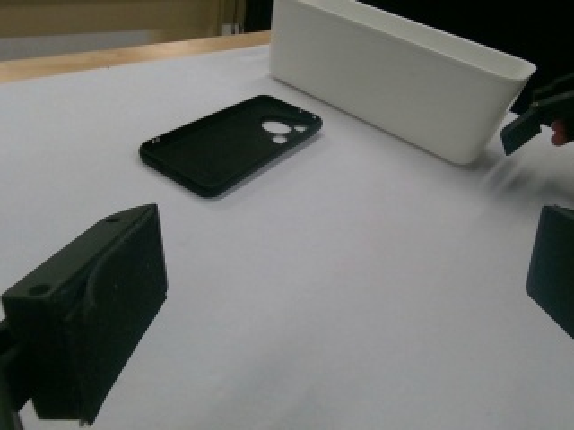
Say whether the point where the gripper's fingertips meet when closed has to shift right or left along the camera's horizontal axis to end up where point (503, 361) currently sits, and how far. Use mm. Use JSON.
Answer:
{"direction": "right", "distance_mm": 106}

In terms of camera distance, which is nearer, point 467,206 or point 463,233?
point 463,233

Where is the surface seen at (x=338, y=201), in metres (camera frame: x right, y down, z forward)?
(0.040, -0.010, 0.303)

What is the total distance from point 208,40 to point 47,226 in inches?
18.17

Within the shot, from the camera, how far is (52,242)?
22.6 cm

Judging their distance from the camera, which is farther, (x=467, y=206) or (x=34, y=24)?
(x=34, y=24)

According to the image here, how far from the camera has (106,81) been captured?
0.394 m

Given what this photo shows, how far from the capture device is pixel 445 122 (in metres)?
0.365

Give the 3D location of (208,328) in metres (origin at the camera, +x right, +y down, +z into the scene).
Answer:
(-0.039, 0.058, 0.200)

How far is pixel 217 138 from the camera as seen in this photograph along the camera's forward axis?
0.341 meters

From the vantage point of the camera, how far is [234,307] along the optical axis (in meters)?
0.213

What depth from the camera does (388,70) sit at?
376 millimetres

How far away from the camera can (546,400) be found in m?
0.197

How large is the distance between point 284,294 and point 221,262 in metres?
0.043

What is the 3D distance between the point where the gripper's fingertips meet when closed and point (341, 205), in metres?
0.191

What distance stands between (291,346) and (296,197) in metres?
0.127

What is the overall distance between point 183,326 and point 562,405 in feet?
0.660

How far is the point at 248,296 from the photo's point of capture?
0.720 ft

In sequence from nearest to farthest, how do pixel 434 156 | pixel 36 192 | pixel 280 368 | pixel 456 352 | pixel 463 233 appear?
pixel 280 368 → pixel 456 352 → pixel 36 192 → pixel 463 233 → pixel 434 156

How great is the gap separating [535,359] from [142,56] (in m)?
0.530

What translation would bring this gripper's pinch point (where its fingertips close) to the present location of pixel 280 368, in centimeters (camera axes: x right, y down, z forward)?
(-1.8, 7.2, 7.8)

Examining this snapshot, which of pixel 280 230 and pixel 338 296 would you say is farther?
pixel 280 230

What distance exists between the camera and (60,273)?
6.5 centimetres

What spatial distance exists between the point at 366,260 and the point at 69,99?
11.71 inches

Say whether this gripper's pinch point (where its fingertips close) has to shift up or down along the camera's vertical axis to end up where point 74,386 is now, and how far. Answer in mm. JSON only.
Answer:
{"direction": "down", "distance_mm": 26}

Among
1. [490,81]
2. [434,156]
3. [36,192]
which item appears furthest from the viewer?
[434,156]

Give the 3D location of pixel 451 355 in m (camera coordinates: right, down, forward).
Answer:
(0.090, 0.077, 0.209)
